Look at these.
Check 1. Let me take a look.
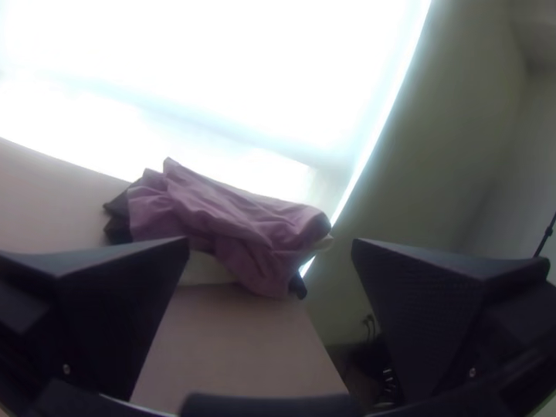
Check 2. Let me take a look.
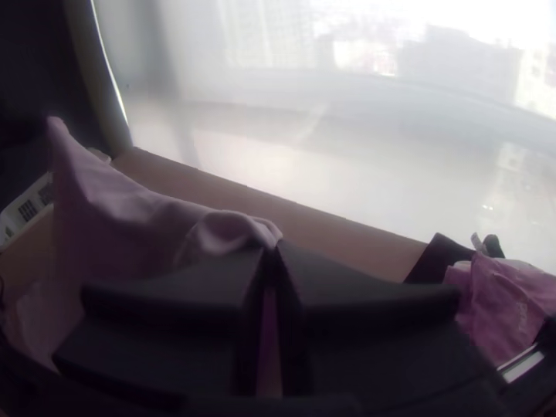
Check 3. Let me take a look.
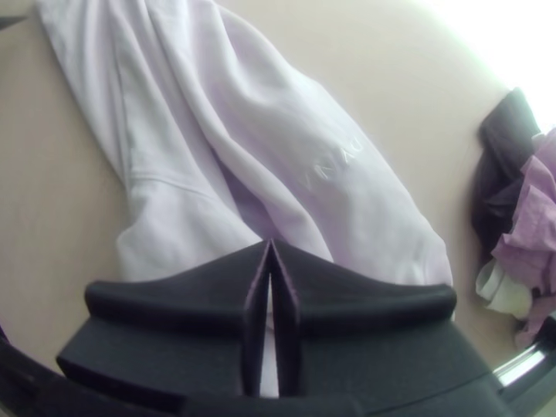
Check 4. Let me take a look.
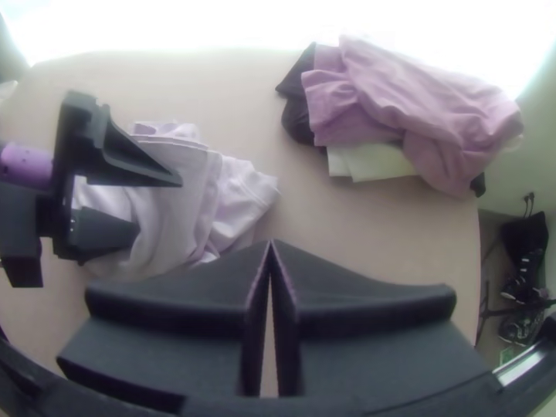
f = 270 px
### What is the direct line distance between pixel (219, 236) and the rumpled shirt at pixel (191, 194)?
4.6 cm.

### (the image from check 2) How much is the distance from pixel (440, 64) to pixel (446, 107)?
7.5 cm.

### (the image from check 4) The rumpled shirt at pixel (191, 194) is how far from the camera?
22.5 cm.

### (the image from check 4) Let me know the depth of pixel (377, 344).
4.2 cm.

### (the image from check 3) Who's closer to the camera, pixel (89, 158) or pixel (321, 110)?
Pixel (321, 110).

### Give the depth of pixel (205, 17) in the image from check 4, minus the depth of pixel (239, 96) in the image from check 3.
35.5 cm.

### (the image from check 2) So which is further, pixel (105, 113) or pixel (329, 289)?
Pixel (105, 113).

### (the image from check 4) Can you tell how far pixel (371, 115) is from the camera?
27.5 cm.

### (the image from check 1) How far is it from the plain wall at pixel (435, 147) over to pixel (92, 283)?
109.2 cm.

